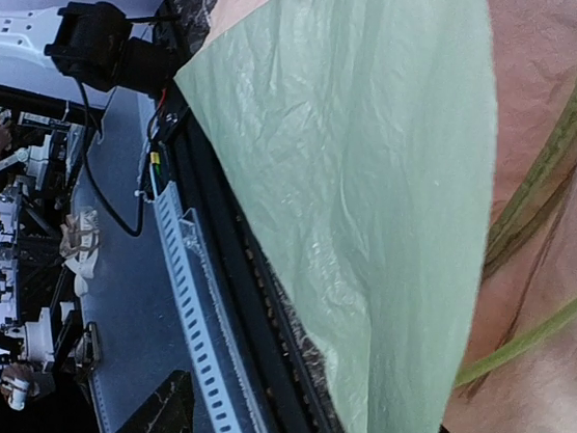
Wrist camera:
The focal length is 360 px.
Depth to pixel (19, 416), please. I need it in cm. Maybe 69.4 cm.
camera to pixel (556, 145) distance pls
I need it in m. Close to 0.126 m.
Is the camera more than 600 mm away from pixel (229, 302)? No
